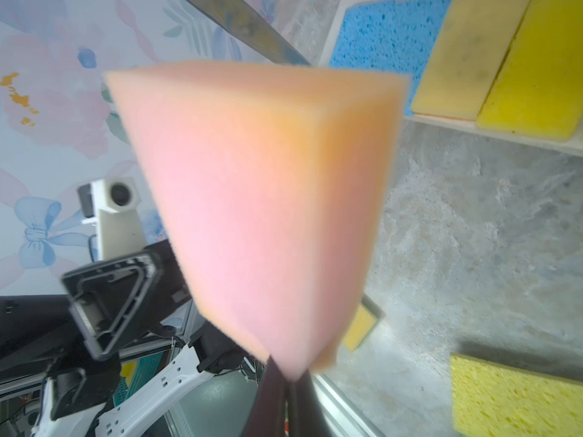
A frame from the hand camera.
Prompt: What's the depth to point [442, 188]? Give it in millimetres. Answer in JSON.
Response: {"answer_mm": 342}

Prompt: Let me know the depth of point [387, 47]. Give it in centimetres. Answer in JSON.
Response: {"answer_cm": 32}

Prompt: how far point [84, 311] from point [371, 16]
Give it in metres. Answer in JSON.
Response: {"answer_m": 0.45}

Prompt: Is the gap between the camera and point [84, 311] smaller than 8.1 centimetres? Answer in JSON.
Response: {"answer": false}

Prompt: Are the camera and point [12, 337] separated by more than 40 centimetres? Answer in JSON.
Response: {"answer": false}

